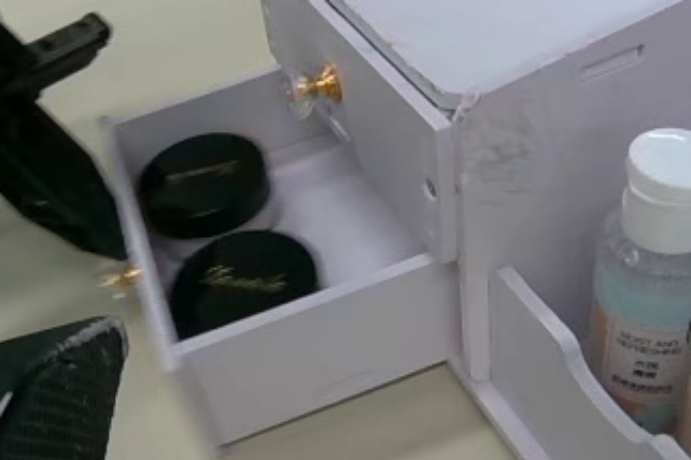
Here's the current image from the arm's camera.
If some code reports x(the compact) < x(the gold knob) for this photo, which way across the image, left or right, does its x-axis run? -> Right.
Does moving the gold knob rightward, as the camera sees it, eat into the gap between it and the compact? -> No.
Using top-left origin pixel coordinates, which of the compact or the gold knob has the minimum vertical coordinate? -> The gold knob.
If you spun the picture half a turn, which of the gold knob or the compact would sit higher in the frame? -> The compact.
